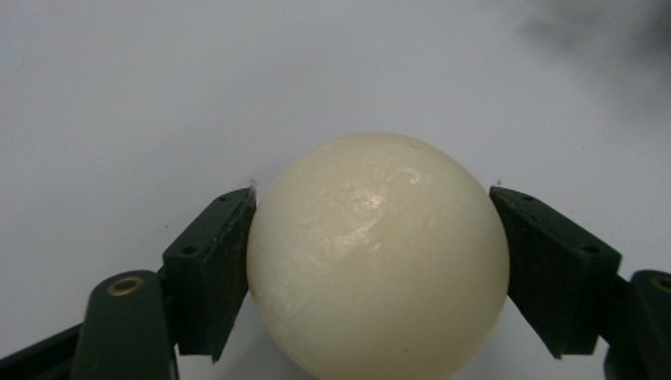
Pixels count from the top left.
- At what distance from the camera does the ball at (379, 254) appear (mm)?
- Roughly 73 mm.
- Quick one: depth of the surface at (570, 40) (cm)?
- The camera is 17.2 cm from the surface at (570, 40).
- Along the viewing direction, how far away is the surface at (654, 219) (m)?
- 0.134 m or so.
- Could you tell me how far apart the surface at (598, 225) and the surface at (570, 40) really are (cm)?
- My estimate is 10.0 cm.
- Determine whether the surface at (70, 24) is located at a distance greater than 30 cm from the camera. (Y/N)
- N.
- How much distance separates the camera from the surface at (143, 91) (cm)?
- Somewhere near 15.2 cm.
